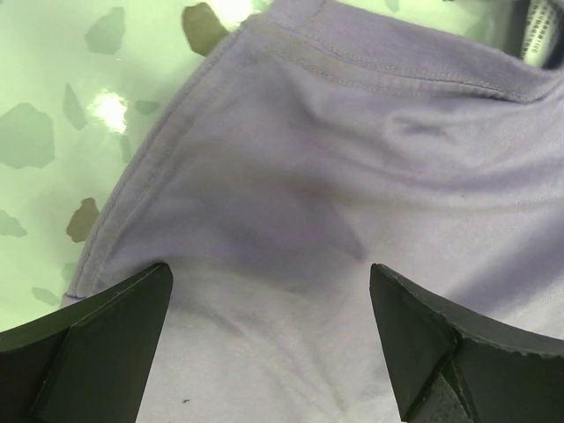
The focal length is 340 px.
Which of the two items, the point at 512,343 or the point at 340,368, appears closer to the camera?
the point at 512,343

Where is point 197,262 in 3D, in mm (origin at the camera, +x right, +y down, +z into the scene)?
(-39, 21, 150)

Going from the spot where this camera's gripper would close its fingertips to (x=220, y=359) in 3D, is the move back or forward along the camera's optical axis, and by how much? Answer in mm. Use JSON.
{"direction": "forward", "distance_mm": 25}

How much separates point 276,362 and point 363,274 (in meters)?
0.066

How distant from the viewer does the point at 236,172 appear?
0.138m

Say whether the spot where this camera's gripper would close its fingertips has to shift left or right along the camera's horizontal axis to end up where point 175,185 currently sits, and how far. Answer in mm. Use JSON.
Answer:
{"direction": "left", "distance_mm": 36}

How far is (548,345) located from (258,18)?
12.1 centimetres

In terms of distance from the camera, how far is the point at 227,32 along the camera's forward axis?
11.7 centimetres

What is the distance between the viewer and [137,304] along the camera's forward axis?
114 millimetres

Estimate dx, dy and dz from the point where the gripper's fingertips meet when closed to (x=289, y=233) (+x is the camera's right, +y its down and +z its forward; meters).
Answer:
(0.009, -0.016, 0.006)

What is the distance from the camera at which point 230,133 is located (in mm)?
131

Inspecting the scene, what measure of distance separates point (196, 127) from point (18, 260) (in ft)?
0.306

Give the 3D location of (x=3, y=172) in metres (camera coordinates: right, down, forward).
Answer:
(-0.105, -0.016, 0.125)

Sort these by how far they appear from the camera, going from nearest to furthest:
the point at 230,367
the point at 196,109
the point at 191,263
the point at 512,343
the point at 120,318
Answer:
the point at 512,343 < the point at 120,318 < the point at 196,109 < the point at 191,263 < the point at 230,367

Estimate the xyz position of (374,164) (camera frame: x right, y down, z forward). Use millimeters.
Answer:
(36, -21, 144)

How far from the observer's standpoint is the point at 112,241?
137mm

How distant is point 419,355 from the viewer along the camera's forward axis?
0.096m

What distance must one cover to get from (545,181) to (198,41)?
164 millimetres

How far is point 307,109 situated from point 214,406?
0.527 feet

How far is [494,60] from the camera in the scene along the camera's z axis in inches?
5.19

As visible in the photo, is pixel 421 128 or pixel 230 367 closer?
pixel 421 128

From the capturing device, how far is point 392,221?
0.515ft

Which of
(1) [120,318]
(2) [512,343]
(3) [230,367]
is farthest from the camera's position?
(3) [230,367]

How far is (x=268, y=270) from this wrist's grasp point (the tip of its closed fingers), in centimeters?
1.2

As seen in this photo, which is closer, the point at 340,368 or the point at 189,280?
the point at 189,280

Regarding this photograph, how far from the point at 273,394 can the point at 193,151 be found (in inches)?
5.52

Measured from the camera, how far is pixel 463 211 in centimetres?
15.9
